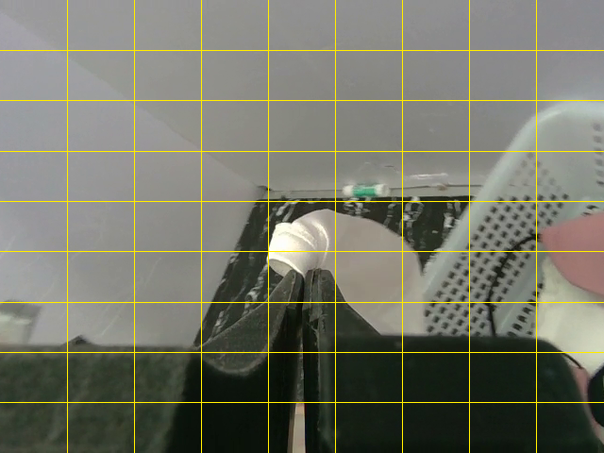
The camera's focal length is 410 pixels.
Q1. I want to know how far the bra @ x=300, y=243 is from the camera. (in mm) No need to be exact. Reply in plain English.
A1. It's 162 mm away.

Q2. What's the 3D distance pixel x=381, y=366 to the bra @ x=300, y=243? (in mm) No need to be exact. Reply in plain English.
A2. Best guess: 129 mm.

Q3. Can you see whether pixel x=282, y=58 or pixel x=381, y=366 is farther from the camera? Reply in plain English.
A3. The more distant is pixel x=282, y=58.

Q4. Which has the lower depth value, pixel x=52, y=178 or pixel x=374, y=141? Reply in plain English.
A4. It looks like pixel x=374, y=141 is nearer.

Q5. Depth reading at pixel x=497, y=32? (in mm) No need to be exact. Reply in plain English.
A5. 320 mm, roughly.

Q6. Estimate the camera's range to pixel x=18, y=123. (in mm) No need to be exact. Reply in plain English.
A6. It's roughly 611 mm from the lens.

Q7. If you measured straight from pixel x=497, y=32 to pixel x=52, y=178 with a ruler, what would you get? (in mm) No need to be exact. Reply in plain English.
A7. About 630 mm apart.

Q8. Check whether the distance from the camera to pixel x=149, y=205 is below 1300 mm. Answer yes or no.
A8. yes

